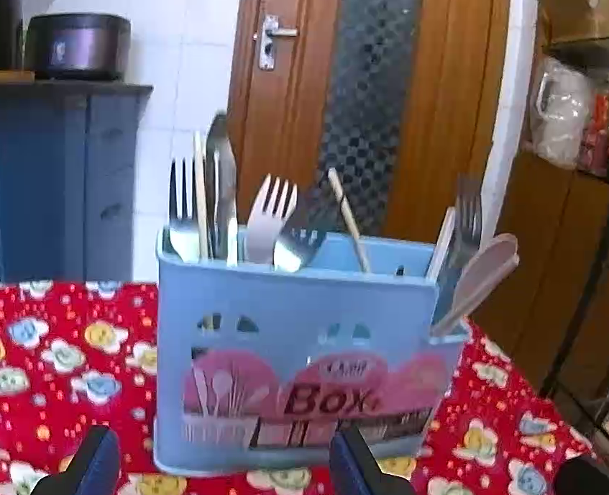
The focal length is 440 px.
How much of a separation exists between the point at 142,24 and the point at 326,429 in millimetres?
1432

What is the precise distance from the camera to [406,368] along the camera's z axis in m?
0.25

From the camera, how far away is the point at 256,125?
1370 mm

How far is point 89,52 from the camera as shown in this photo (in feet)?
3.38

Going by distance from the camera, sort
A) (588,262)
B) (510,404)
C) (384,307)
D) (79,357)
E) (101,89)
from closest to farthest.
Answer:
(384,307) < (79,357) < (510,404) < (588,262) < (101,89)

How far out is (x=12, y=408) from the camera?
0.25 meters

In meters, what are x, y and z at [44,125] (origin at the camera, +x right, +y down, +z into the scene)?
(-0.515, -0.272, 0.779)

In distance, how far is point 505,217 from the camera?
1311 mm

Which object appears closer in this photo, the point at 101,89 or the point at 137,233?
the point at 101,89

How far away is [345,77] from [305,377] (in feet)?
4.20

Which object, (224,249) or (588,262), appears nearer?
(224,249)

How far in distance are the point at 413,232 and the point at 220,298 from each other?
1356 mm

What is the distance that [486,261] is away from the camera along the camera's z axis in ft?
0.80

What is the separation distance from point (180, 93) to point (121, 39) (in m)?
0.29

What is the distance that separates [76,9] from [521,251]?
1597mm

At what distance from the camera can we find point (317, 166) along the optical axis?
4.673ft

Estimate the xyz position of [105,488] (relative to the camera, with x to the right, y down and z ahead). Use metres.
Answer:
(-0.047, 0.058, 0.088)

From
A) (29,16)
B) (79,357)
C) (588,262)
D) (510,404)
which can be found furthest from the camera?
(29,16)

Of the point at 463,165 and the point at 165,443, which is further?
the point at 463,165

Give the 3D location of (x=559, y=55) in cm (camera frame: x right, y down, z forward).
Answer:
(80.9, -61.9, 112.8)

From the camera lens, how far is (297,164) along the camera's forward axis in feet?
4.64

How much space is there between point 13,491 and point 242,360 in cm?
15.5

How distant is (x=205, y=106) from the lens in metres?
1.37
